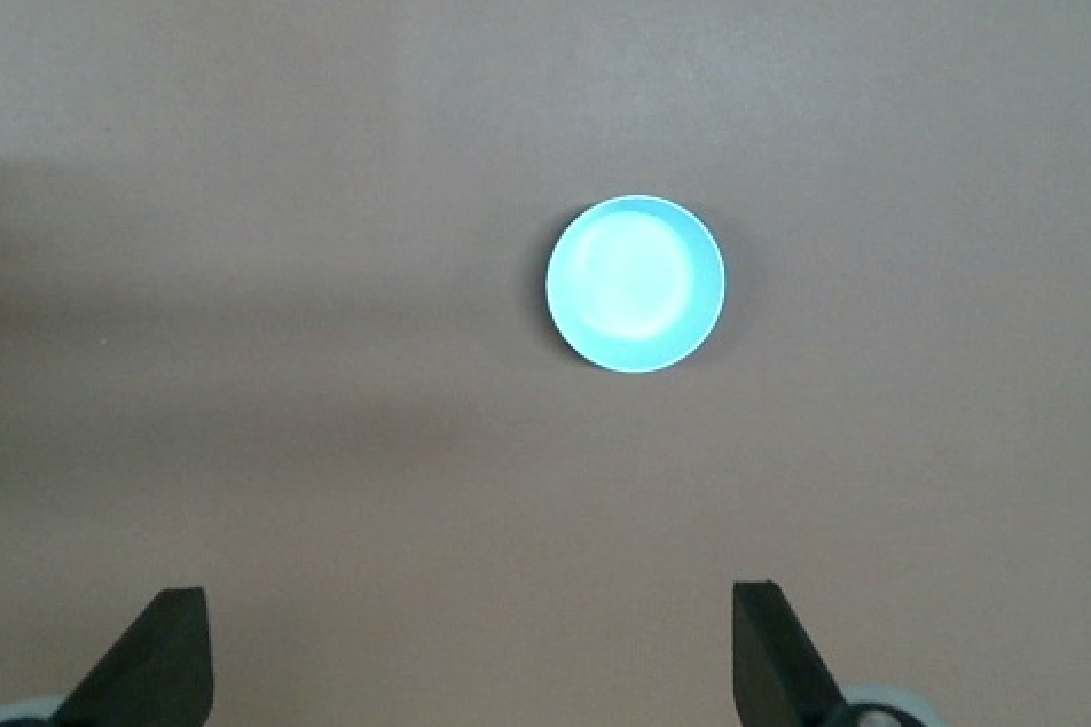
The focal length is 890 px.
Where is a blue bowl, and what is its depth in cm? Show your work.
Location: (638, 285)
Endpoints: (546, 284), (725, 284)
Size in the image = 725 - 546 = 179 px
Physical size ≈ 12.4 cm
Depth = focal length · physical size / size in the image = 890 · 12.4 / 179 = 61.7 cm
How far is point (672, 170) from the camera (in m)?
0.63
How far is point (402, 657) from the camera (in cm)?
67.9
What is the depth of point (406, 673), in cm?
68.1
